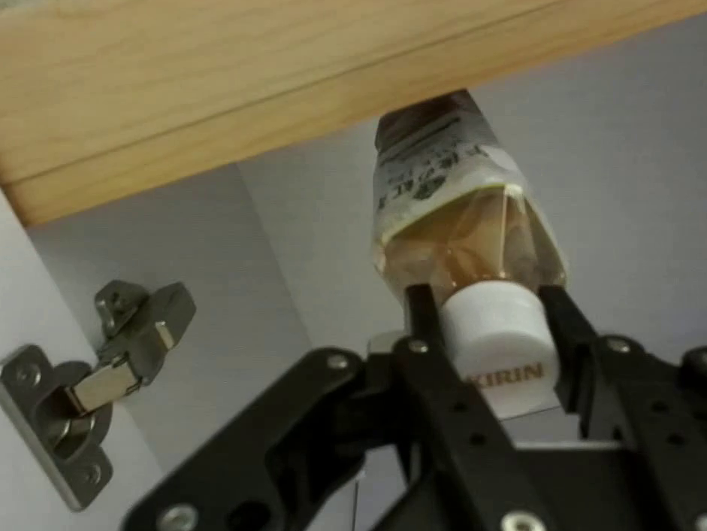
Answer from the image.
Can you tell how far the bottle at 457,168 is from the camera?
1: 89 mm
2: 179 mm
2
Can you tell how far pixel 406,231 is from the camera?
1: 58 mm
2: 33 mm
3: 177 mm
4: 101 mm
3
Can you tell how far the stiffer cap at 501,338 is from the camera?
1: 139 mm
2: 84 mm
1
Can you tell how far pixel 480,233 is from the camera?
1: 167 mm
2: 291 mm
1
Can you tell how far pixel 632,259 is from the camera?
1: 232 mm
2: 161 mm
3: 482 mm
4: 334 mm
3
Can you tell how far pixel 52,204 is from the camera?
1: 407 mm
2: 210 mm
2
